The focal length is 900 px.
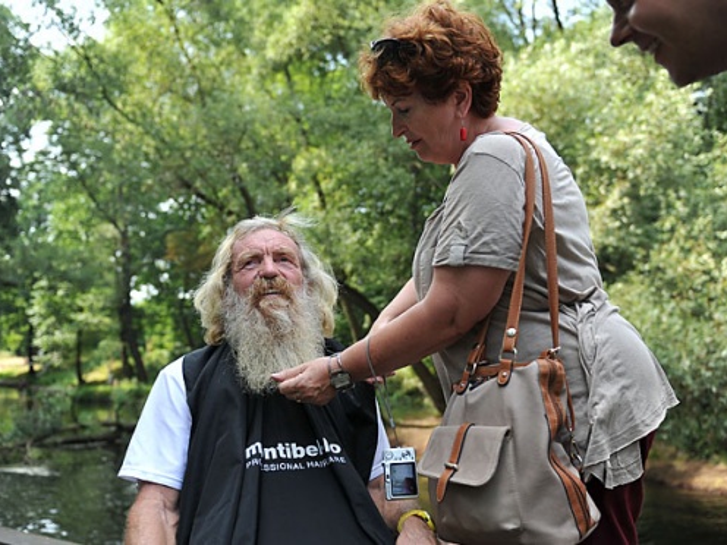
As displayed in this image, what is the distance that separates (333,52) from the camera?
17627 millimetres

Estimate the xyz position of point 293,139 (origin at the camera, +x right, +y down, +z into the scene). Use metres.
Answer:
(-1.20, -2.28, 15.50)

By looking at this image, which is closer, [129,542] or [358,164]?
[129,542]

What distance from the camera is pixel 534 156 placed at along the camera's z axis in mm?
1901

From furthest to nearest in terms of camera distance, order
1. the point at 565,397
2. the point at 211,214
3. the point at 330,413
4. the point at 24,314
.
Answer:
the point at 24,314
the point at 211,214
the point at 330,413
the point at 565,397

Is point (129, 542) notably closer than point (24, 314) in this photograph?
Yes

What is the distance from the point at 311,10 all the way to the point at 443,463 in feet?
49.9

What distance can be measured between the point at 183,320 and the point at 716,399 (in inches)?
898

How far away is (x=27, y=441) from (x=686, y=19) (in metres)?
15.3

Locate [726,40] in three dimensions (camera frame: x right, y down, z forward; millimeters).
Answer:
(371, -238, 920)

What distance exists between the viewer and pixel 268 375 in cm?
267

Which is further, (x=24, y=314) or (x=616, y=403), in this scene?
(x=24, y=314)

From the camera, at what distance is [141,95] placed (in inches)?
671

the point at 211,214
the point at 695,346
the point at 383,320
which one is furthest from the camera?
the point at 211,214

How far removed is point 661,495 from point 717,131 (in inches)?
216

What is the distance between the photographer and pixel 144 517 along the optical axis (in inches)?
98.0

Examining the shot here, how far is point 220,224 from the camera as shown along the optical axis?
1740 cm

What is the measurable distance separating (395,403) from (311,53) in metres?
7.24

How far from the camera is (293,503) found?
253 centimetres

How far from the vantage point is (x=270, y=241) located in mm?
3009

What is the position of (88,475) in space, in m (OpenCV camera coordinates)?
(-4.41, 3.25, 14.44)

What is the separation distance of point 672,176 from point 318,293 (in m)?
9.85

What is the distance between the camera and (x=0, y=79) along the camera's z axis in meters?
16.3
